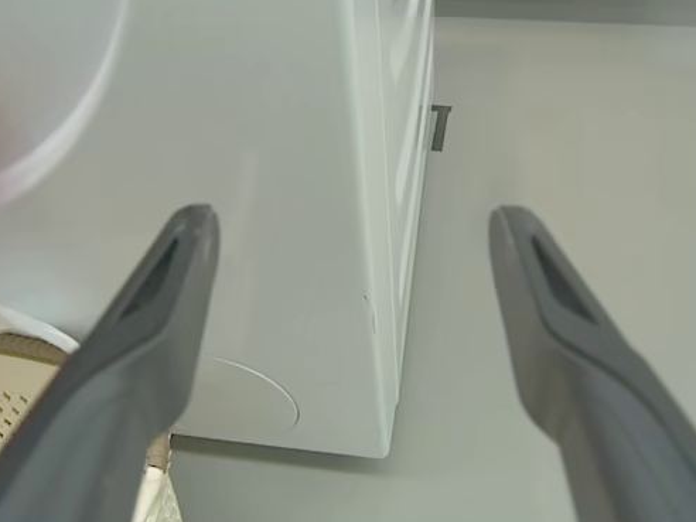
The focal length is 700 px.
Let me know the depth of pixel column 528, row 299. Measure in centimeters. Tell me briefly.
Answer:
Pixel column 528, row 299 appears at a camera distance of 10.1 cm.
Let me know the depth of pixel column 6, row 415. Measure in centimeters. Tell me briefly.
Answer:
Pixel column 6, row 415 appears at a camera distance of 44.5 cm.
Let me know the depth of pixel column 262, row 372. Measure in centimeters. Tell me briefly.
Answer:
Pixel column 262, row 372 appears at a camera distance of 41.4 cm.
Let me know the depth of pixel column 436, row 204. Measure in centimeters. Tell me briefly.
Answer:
Pixel column 436, row 204 appears at a camera distance of 66.7 cm.
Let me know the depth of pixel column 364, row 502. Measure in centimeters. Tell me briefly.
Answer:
Pixel column 364, row 502 appears at a camera distance of 47.7 cm.
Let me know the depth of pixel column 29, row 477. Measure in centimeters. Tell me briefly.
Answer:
Pixel column 29, row 477 appears at a camera distance of 6.8 cm.
